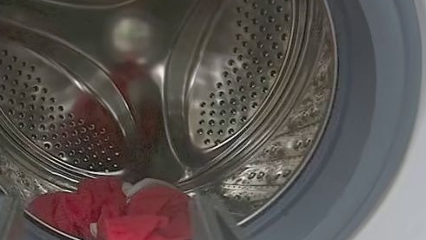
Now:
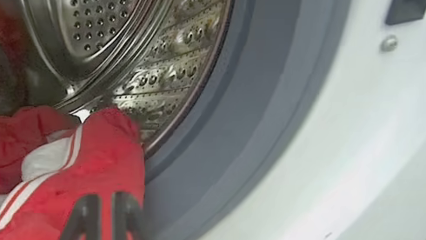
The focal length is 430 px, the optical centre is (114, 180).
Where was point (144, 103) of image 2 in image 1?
[250, 193]
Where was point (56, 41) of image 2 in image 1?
[182, 132]
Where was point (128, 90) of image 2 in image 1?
[237, 181]
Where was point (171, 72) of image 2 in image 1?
[278, 171]
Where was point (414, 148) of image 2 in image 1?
out of view
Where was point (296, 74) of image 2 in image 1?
[370, 165]
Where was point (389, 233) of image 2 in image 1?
out of view
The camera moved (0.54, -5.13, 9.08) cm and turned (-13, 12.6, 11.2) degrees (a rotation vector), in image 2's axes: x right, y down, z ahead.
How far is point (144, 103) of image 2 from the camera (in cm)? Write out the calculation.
In image 1: (250, 193)
Lens distortion: small
With the camera's turn undone = (250, 193) rotated by (13, -12.6, -11.2) degrees = (144, 79)
Disparity in y = 79 - 103 = -24 px
Pixels from centre = 79 - 180 = -101 px
Depth = (focal length * move down - pixels from centre * move ahead) / disparity = (430 * (-5.13) - (-101) * 9.08) / (-24) = (-2205.9 - (-917.08)) / (-24) = -1288.82 / (-24) = 53.7 cm
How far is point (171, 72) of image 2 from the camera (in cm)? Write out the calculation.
In image 1: (278, 171)
Lens distortion: small
With the camera's turn undone = (278, 171) rotated by (13, -12.6, -11.2) degrees = (167, 52)
Disparity in y = 52 - 72 = -20 px
Pixels from centre = 52 - 180 = -128 px
Depth = (focal length * move down - pixels from centre * move ahead) / disparity = (430 * (-5.13) - (-128) * 9.08) / (-20) = (-2205.9 - (-1162.24)) / (-20) = -1043.66 / (-20) = 52.2 cm
